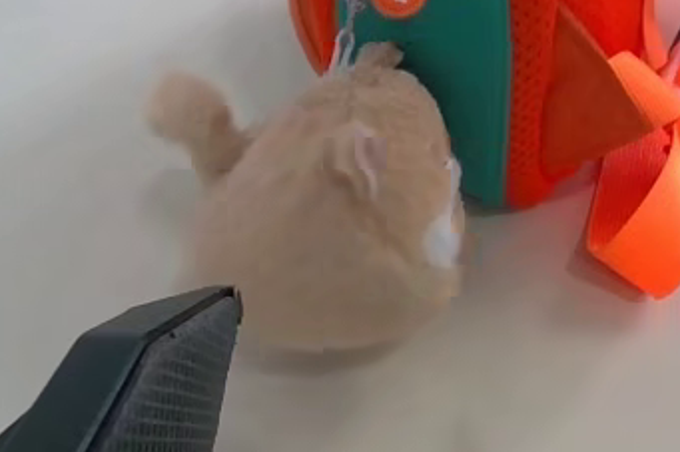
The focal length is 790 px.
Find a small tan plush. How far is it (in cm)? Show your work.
Location: (332, 208)
Edges: (196, 221), (459, 185)
Size in pixels = sqrt((459 - 196)^2 + (221 - 185)^2) = 265 px
Actual size ≈ 6.4 cm
Distance = focal length * actual size / size in pixels = 790 * 6.4 / 265 = 19.1 cm
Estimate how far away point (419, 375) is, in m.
0.216
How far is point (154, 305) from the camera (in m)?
0.092
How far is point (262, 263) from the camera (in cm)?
17.9
